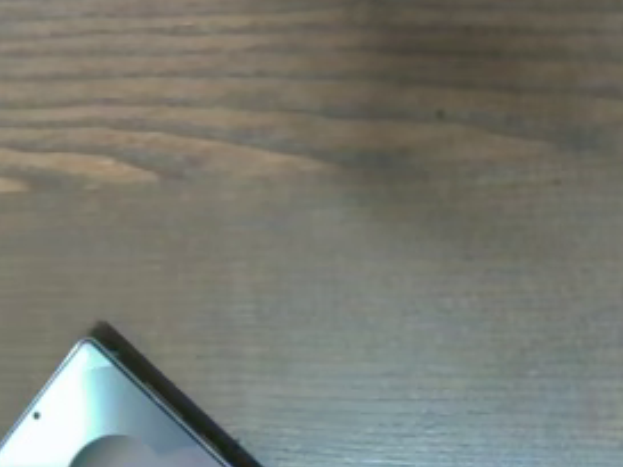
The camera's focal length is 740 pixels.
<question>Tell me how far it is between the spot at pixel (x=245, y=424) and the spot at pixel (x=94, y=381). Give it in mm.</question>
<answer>62 millimetres</answer>
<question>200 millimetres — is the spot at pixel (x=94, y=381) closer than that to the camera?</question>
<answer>no</answer>
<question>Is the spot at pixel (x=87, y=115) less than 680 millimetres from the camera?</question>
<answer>yes</answer>
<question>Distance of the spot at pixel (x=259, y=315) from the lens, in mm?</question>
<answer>298 millimetres</answer>
